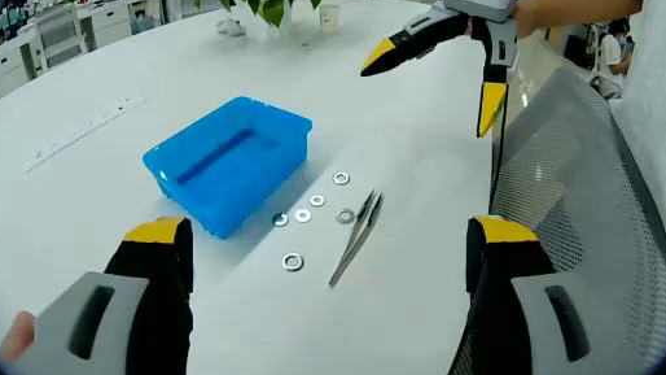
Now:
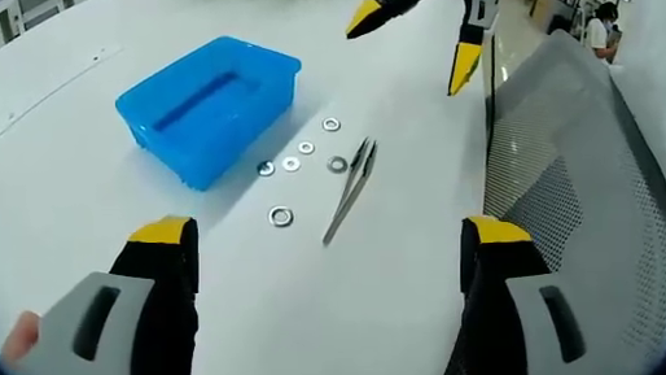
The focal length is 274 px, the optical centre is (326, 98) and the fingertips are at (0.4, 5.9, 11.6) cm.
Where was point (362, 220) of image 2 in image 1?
[370, 264]
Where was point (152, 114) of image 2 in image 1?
[176, 168]
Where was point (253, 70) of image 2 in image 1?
[268, 129]
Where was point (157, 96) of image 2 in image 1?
[181, 152]
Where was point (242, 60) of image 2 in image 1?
[259, 119]
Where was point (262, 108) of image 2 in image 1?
[277, 164]
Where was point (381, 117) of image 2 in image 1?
[388, 170]
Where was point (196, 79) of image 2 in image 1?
[216, 137]
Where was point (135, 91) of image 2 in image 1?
[161, 148]
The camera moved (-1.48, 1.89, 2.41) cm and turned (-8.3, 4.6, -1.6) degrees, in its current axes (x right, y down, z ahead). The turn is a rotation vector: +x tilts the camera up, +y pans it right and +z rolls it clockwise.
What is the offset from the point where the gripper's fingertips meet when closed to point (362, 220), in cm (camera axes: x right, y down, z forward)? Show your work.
Same point in image 1: (370, 264)
Lens distortion: too large to triangulate
Depth ≈ 20.4 cm
Right of the camera ≈ 2.9 cm
Down from the camera ≈ 9.8 cm
From the fingertips = (right, down, depth) - fingertips = (2.9, 9.8, 20.4) - (0.4, 5.9, 11.6) = (2.5, 3.9, 8.8) cm
Between the fingers? no
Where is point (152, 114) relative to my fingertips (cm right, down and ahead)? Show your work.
Same point in image 1: (176, 168)
Lens distortion: too large to triangulate
Depth ≈ 24.1 cm
Right of the camera ≈ -18.0 cm
Down from the camera ≈ 1.7 cm
From the fingertips = (right, down, depth) - fingertips = (-18.0, 1.7, 24.1) - (0.4, 5.9, 11.6) = (-18.4, -4.2, 12.5) cm
Between the fingers? no
